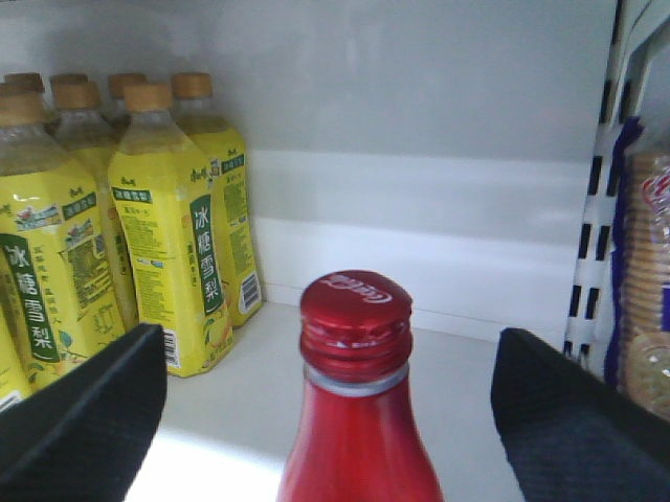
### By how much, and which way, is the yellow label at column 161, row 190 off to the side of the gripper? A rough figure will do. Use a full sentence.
The lateral move that lines the hand up with the yellow label at column 161, row 190 is 11 centimeters to the left.

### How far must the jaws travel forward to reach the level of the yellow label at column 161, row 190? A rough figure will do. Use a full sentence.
Along where the gripper points, the separation between its tips and the yellow label at column 161, row 190 is 22 centimeters.

